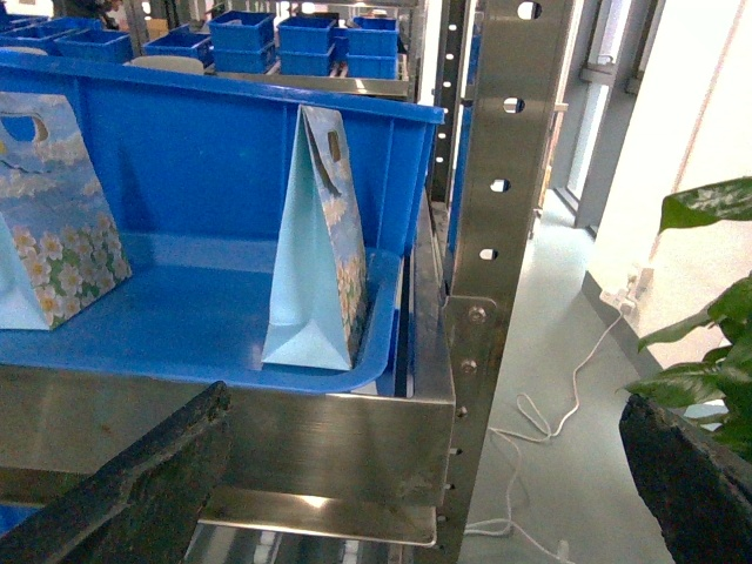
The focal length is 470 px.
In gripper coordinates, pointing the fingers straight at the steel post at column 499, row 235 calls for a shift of 6.5 cm to the right and 5.7 cm down.
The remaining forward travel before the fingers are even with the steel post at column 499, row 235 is 22.1 cm.
